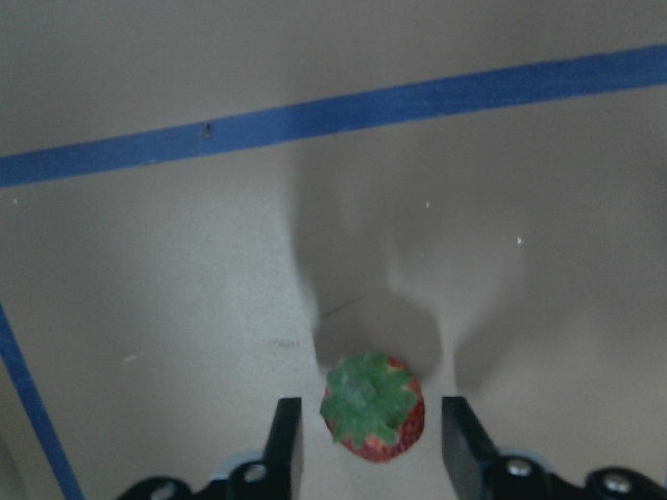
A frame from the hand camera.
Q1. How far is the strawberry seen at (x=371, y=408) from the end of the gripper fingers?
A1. 0.028 m.

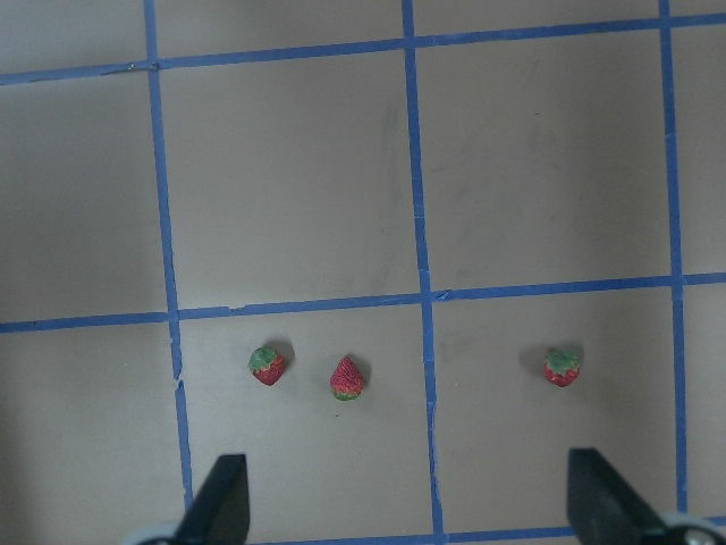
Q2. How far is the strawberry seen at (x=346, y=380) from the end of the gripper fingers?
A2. 0.326 m.

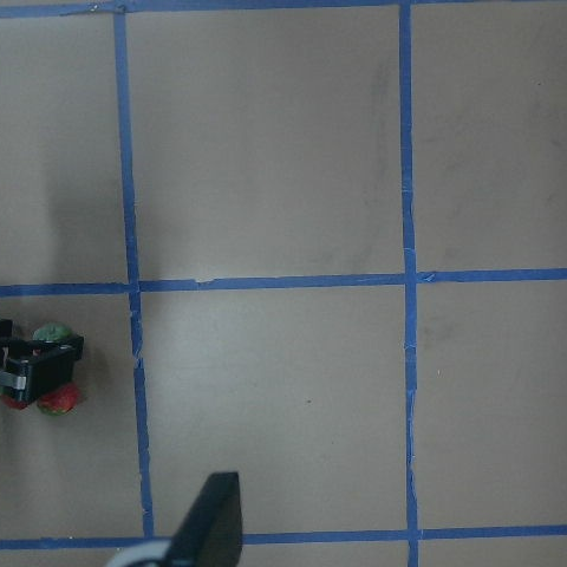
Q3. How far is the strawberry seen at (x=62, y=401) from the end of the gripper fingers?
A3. 0.407 m.

